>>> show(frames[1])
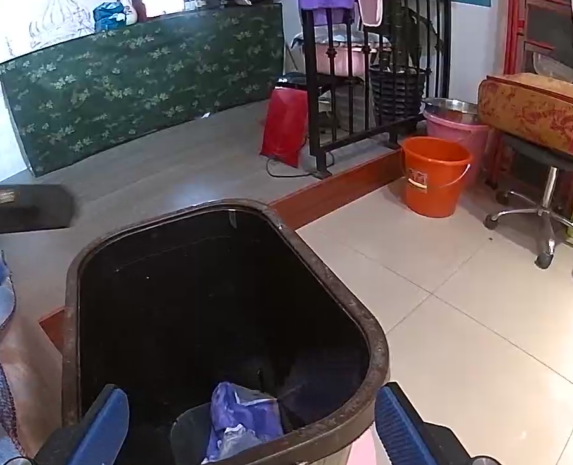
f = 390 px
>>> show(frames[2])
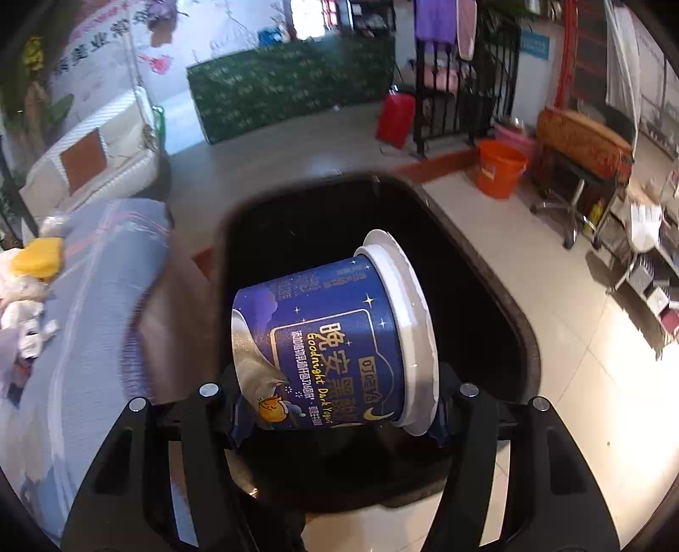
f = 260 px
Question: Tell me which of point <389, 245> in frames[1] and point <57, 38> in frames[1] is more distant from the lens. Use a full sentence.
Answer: Measured from the camera, the farther of point <389, 245> in frames[1] and point <57, 38> in frames[1] is point <57, 38> in frames[1].

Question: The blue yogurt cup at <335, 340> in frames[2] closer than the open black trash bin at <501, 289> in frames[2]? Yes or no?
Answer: Yes.

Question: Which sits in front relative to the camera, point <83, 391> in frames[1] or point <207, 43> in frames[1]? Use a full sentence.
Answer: Between point <83, 391> in frames[1] and point <207, 43> in frames[1], the lens is nearest to point <83, 391> in frames[1].

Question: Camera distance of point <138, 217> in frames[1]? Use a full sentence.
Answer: Measured from the camera, point <138, 217> in frames[1] is 1.35 meters away.

